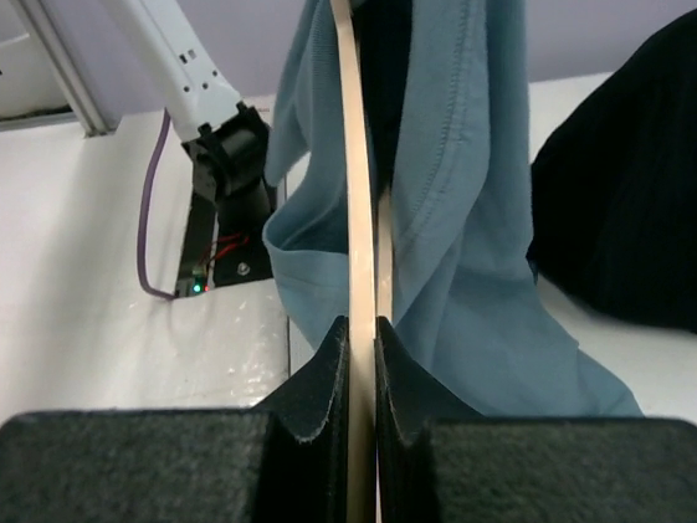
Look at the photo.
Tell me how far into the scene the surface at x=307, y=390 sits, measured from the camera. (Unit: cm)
The z-distance from the camera to the surface at x=307, y=390 is 9.1 cm.
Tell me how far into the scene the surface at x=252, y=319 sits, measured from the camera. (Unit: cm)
The z-distance from the camera to the surface at x=252, y=319 is 51.0 cm.
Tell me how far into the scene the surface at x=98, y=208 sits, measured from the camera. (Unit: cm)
The z-distance from the camera to the surface at x=98, y=208 is 65.5 cm.
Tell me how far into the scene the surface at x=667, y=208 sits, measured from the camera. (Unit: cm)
The z-distance from the camera to the surface at x=667, y=208 is 36.4 cm.
